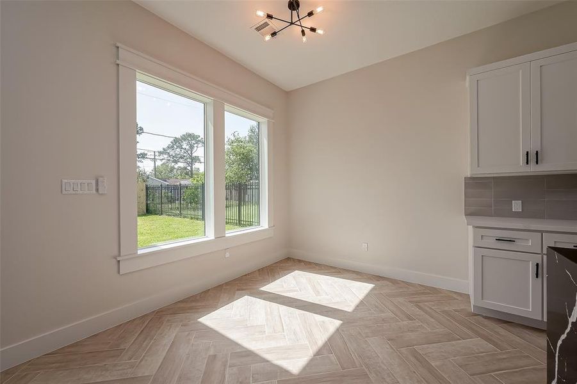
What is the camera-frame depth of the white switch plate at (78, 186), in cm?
211.9
